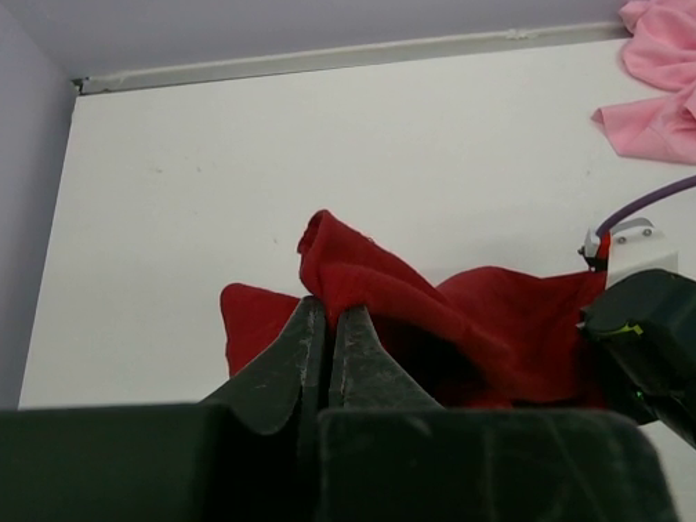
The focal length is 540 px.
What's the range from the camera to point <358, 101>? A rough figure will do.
680 millimeters.
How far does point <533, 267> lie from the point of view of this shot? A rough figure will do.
572 millimeters.
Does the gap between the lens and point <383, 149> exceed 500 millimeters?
Yes.
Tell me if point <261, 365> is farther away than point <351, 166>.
No.
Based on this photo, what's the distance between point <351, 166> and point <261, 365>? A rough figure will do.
563 millimeters.
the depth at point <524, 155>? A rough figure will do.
624 millimeters.
